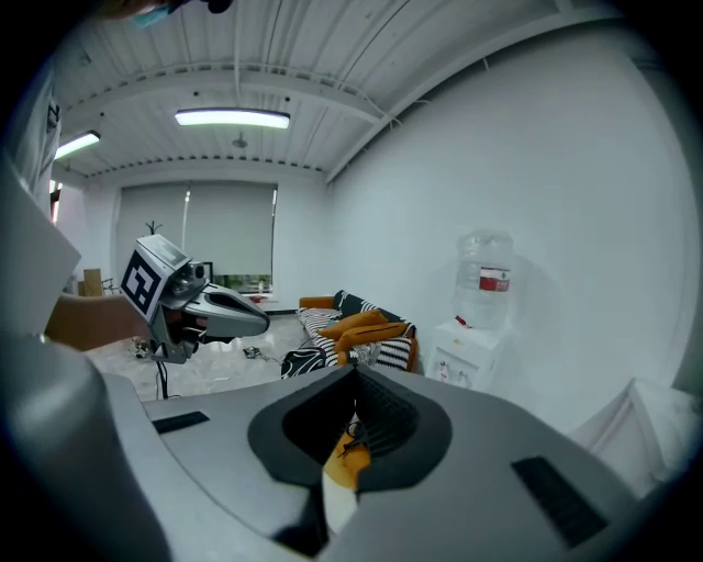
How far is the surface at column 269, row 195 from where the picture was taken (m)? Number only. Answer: 2.724
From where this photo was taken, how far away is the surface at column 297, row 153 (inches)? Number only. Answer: 87.9
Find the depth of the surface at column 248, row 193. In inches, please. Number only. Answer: 99.6
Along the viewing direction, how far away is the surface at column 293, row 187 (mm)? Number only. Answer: 2764
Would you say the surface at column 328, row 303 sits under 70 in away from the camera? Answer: no
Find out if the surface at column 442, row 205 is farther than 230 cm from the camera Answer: no
